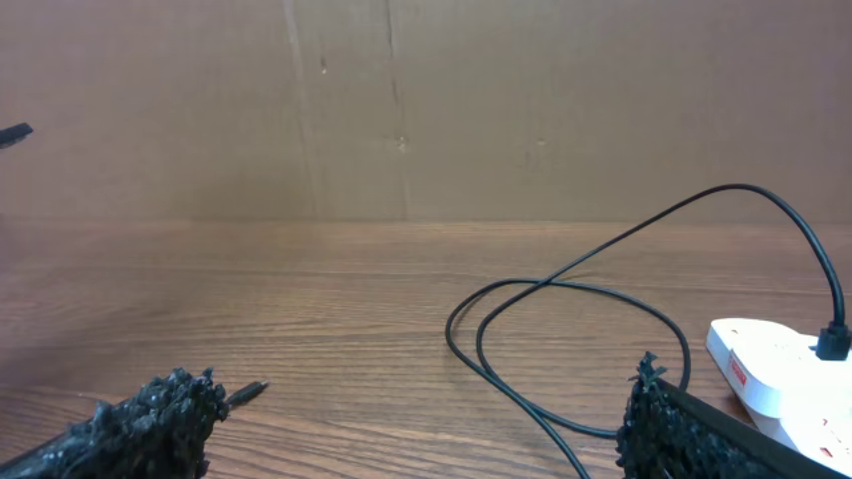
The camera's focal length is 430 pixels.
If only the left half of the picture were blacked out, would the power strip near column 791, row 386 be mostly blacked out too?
no
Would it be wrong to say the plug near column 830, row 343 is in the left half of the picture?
yes
